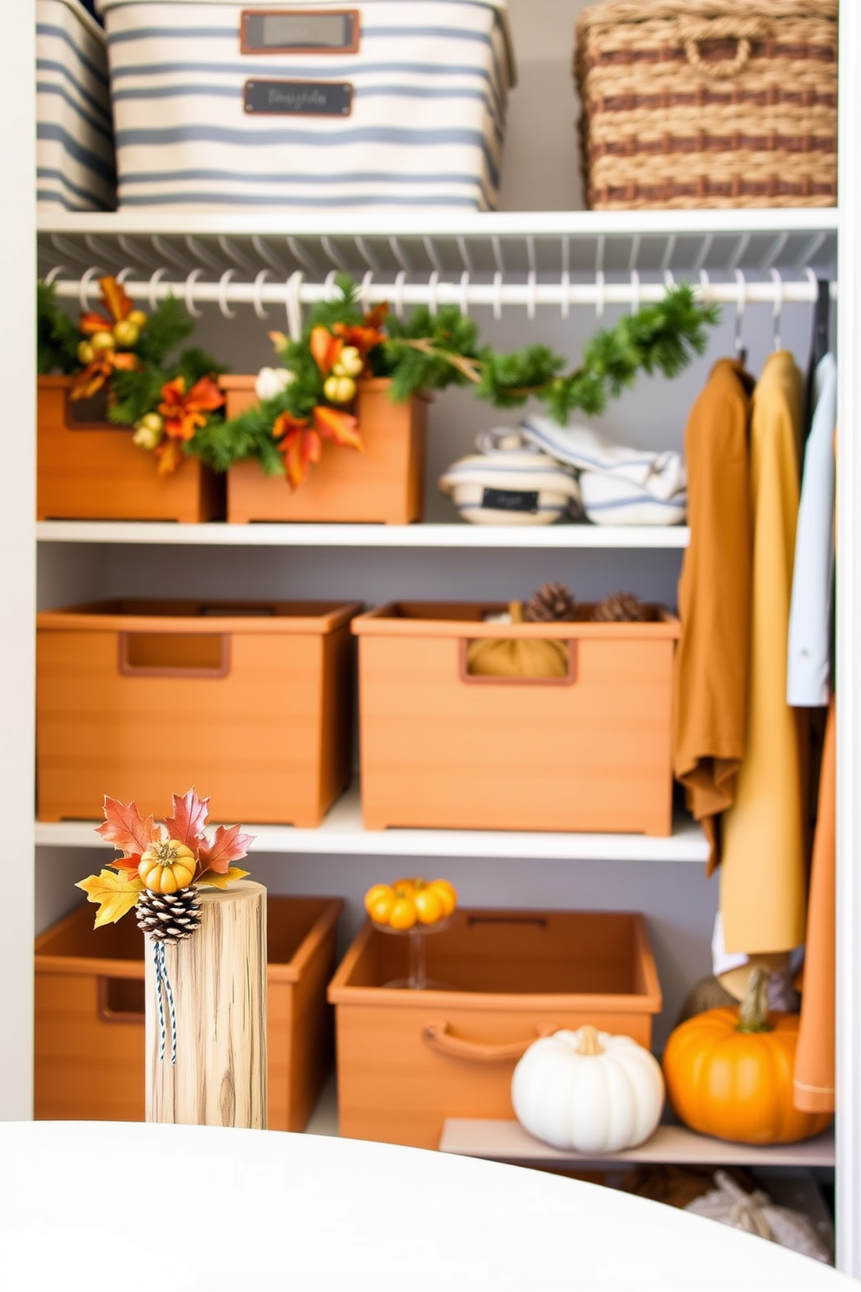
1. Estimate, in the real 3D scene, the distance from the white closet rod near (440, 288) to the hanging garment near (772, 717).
approximately 2.2 feet
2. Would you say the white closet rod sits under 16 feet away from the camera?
yes
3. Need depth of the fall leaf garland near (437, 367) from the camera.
approximately 7.3 feet
